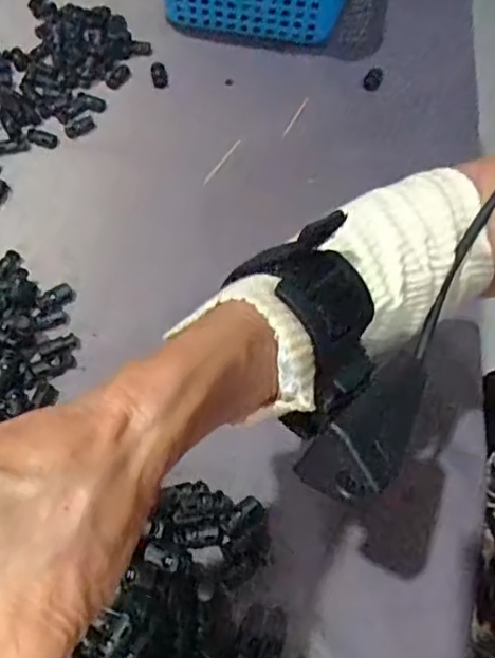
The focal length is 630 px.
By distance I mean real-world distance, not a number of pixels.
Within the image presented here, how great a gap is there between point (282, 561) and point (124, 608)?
0.096 meters

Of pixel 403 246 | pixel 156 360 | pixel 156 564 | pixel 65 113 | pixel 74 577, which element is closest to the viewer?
pixel 74 577

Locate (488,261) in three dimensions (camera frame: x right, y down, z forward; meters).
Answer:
(0.107, -0.031, 0.290)

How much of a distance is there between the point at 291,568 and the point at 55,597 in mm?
257

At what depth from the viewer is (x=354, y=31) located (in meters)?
0.618

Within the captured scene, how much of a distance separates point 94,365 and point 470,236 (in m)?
0.267

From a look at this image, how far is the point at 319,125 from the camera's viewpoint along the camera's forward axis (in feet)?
1.984

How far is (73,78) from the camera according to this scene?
0.574 metres

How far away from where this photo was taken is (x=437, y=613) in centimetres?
37.3

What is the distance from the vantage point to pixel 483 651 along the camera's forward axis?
34.3 centimetres

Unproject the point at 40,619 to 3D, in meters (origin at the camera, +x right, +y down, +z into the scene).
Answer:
(-0.047, 0.066, 0.141)

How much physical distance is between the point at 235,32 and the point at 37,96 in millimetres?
217

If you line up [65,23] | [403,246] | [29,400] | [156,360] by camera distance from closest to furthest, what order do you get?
[156,360] < [403,246] < [29,400] < [65,23]

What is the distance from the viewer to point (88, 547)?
15.1 cm

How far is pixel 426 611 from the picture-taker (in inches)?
14.70

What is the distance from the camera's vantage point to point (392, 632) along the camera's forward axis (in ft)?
1.207

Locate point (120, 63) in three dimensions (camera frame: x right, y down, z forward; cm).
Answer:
(-12.5, -26.0, 59.9)

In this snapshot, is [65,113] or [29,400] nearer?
[29,400]

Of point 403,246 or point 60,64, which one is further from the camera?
point 60,64

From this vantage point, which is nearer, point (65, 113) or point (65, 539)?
point (65, 539)

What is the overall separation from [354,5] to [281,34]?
0.265 feet

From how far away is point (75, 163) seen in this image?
541mm

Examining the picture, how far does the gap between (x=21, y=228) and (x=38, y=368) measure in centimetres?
12.8
